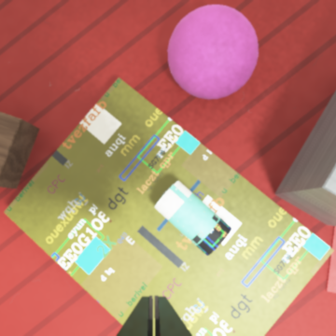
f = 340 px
For alignment with the ball, what lateral step should the arm take in mm?

39 right

The battery: how far above or below the gripper axis, as the wrist camera sees it in mm?

22 up

How far does the hand need to go straight ahead to be even with the battery in mm? Number only.

93

How far to the left or right of where the gripper is pointing is the battery in mm?

27 right

Vertical offset of the ball w.r.t. gripper axis, gripper frame. Answer in mm.

132 up

